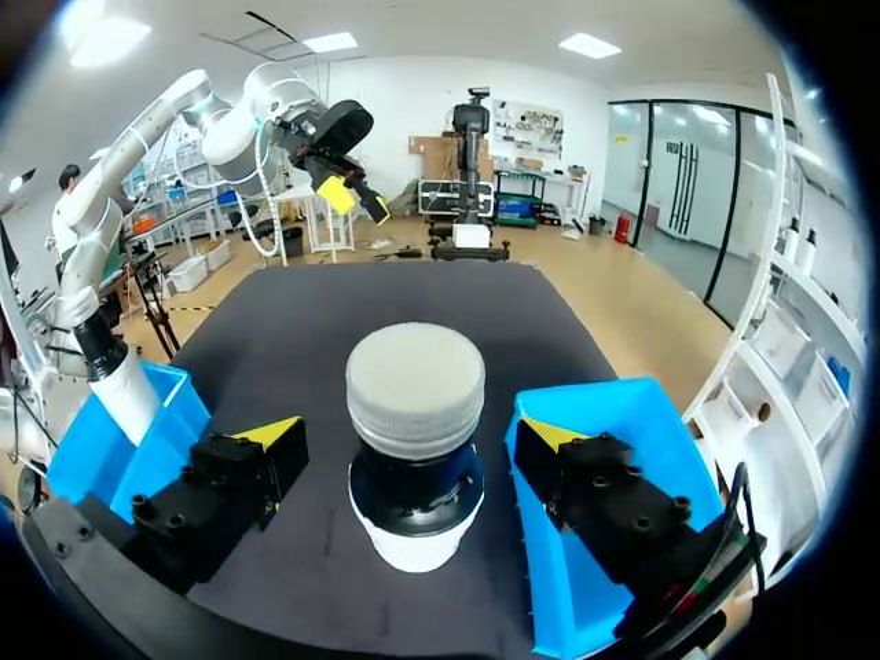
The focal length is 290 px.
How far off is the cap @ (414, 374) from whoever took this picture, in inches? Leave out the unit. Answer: 3.1
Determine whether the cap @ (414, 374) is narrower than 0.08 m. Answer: yes
